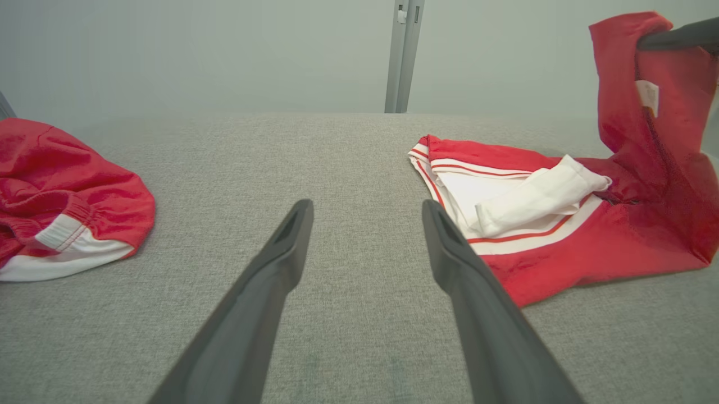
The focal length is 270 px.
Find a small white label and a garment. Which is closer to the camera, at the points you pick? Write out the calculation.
Small white label: pixel (647, 88), depth ≈ 21.1 cm
Garment: pixel (76, 201), depth ≈ 18.7 cm
Comparison: 18.7 < 21.1
Closer: garment
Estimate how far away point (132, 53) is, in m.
0.623
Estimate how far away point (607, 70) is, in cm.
24.1
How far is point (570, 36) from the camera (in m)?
0.689
